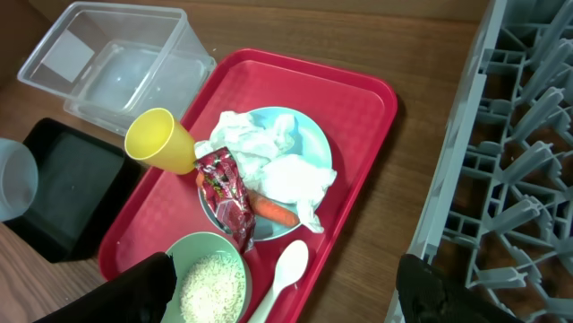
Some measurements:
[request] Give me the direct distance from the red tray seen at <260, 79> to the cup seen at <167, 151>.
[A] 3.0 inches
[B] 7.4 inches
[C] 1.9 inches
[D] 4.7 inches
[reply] B
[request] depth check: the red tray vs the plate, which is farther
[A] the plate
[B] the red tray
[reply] B
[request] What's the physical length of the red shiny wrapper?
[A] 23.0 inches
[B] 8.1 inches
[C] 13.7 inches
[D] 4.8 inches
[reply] D
